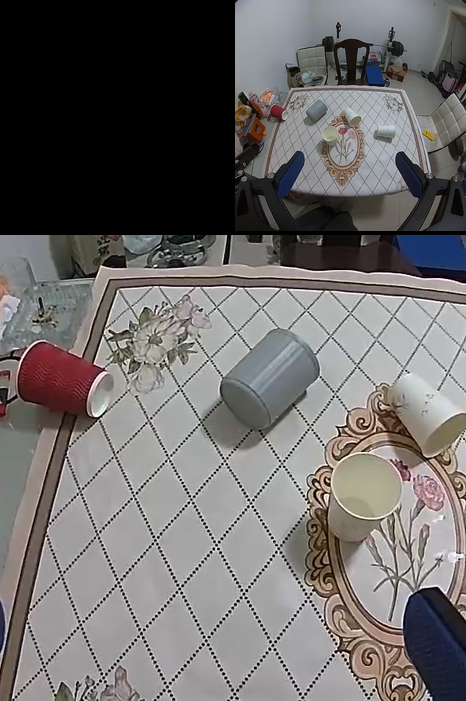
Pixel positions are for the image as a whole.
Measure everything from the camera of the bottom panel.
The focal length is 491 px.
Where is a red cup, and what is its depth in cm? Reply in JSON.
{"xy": [64, 389], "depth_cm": 59.2}
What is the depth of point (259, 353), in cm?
57.3
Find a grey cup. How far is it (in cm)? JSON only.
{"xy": [268, 389], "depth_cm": 55.2}
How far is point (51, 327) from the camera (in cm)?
73.2
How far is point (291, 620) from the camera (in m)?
0.478
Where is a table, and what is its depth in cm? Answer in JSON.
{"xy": [164, 591], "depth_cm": 50.8}
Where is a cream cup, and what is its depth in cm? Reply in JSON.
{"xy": [363, 495], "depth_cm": 48.1}
